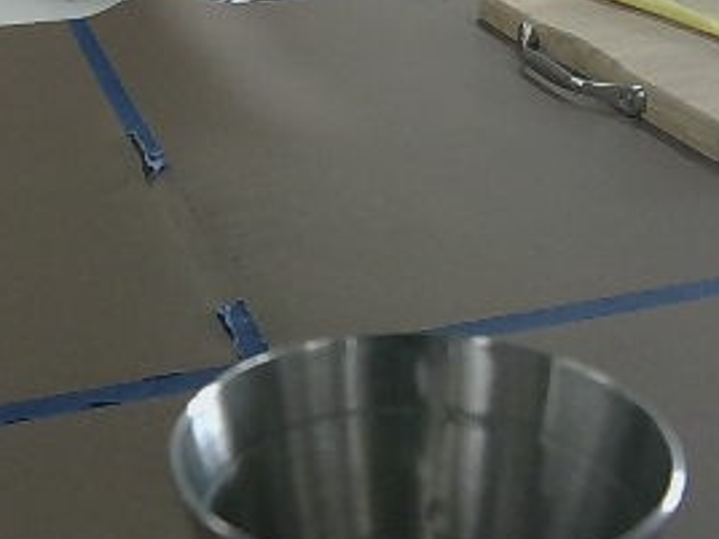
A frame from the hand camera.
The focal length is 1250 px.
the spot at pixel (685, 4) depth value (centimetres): 65
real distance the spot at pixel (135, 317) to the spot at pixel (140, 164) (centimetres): 13
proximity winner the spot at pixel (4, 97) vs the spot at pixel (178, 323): spot at pixel (178, 323)
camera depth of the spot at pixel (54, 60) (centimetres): 63
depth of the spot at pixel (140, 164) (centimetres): 50
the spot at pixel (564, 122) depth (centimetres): 54
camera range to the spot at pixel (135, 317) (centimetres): 39
